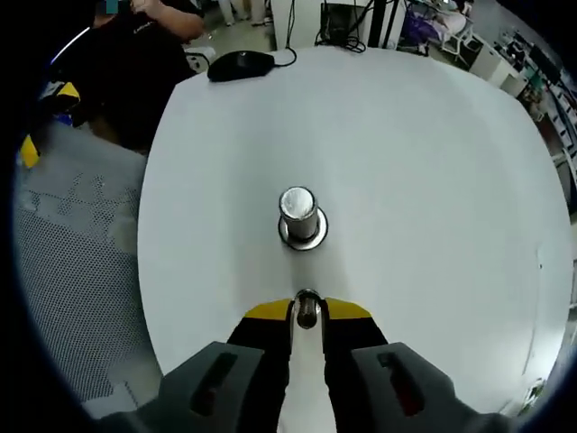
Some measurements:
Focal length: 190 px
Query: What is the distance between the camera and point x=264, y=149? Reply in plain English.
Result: Point x=264, y=149 appears at a camera distance of 179 mm.
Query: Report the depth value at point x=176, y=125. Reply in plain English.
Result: Point x=176, y=125 lies at roughly 205 mm from the camera.
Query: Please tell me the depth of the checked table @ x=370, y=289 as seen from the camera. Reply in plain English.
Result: I'd need a view that shows the checked table, and this one doesn't.
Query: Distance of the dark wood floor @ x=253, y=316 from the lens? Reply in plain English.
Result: I can't tell, because I don't see any dark wood floor.
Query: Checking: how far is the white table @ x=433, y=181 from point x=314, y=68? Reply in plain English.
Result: The white table @ x=433, y=181 and point x=314, y=68 sit about 225 mm from each other.
